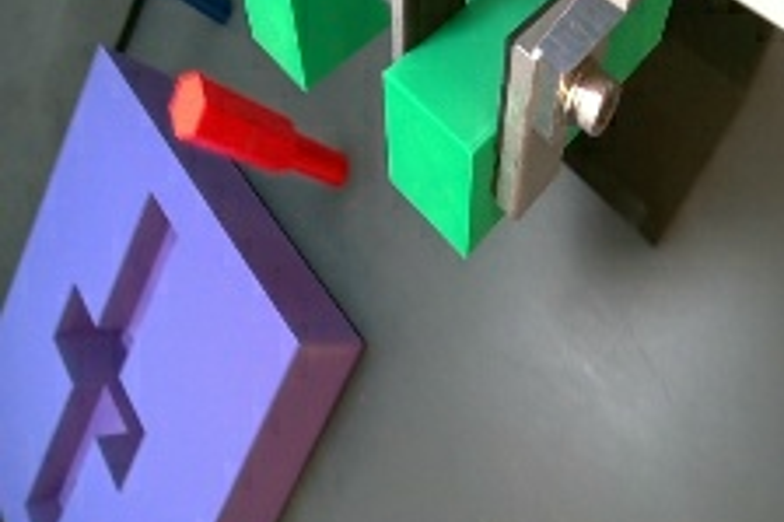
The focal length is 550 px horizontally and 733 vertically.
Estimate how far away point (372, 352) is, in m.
0.295
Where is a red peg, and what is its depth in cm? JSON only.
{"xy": [211, 113], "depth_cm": 22.9}
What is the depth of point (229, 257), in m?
0.277
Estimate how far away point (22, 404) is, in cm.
36.1
